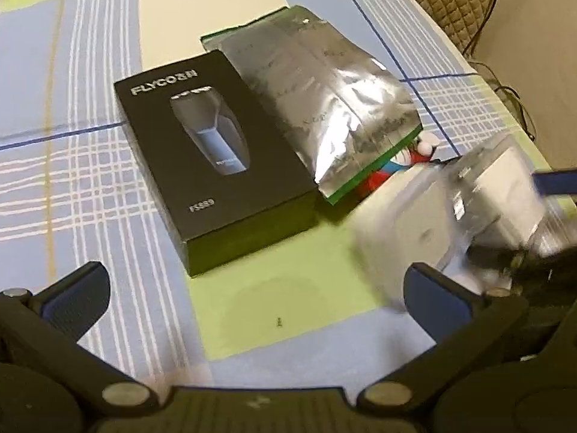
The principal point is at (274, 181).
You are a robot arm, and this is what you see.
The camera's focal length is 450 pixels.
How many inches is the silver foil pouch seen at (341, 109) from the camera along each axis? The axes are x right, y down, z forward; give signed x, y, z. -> (1.9, -1.2, 10.4)
